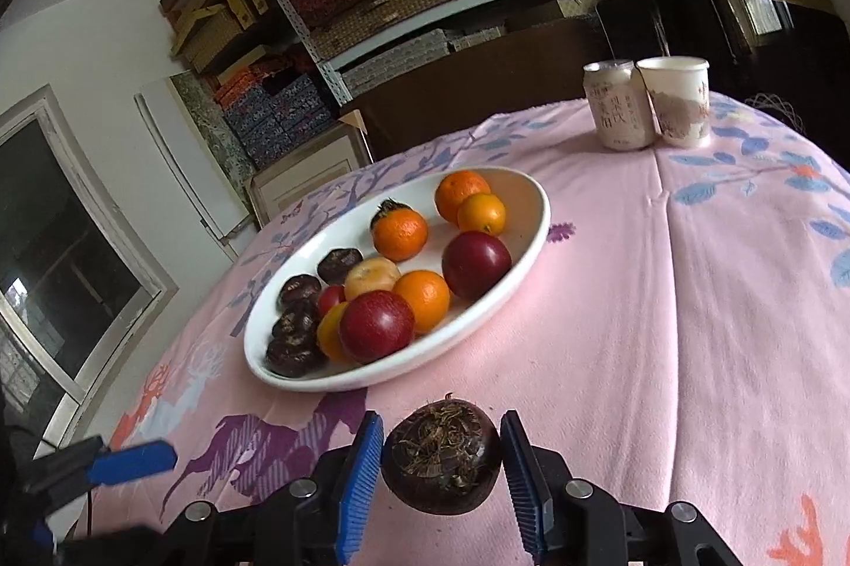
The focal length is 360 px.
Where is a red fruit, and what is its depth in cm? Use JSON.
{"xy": [376, 325], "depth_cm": 16.7}
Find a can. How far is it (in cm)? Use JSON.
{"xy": [614, 90], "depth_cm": 25.3}
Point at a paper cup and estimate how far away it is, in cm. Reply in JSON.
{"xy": [676, 81], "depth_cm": 20.8}
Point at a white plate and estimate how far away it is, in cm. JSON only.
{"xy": [523, 195], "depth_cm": 25.4}
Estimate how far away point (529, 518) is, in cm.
7.6
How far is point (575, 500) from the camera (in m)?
0.073
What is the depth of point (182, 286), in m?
1.142
